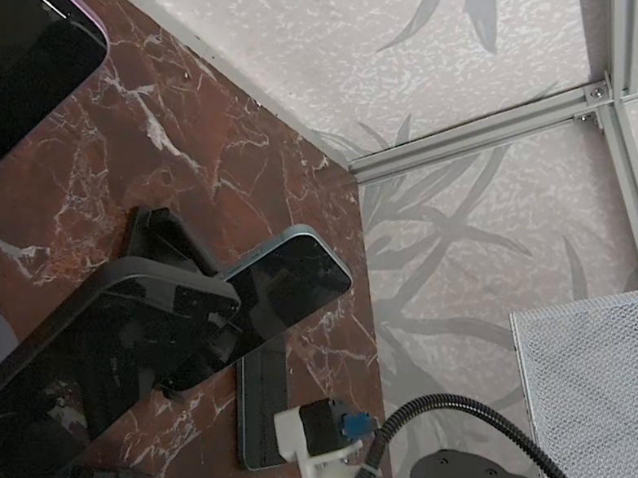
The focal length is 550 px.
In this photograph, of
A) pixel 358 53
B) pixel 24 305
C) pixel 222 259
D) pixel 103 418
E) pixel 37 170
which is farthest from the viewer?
pixel 358 53

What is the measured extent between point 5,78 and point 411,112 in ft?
2.090

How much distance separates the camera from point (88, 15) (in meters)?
0.197

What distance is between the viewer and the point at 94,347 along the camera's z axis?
0.638 ft

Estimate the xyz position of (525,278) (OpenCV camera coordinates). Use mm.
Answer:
(287, 51, 762)

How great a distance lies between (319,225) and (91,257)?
35.9 centimetres

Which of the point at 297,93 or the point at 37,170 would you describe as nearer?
the point at 37,170

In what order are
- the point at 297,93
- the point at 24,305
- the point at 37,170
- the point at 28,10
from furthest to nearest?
1. the point at 297,93
2. the point at 37,170
3. the point at 24,305
4. the point at 28,10

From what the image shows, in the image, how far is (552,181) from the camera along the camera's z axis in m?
0.766

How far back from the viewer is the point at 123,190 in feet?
1.321

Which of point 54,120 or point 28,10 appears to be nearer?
point 28,10

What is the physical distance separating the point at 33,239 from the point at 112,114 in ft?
0.392

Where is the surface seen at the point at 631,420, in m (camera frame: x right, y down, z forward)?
(0.367, 0.199, 0.648)

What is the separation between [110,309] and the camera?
0.594 feet

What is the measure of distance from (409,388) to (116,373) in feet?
2.119

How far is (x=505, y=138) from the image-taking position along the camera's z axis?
80.2cm

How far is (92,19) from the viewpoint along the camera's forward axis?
0.198 meters

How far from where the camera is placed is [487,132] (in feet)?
2.622

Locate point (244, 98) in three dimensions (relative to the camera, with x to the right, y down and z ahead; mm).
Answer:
(-80, -141, 589)

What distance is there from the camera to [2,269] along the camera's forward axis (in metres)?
0.307

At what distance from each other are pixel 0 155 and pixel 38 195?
12.7 cm

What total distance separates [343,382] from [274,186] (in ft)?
0.779

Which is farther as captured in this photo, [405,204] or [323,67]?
[405,204]
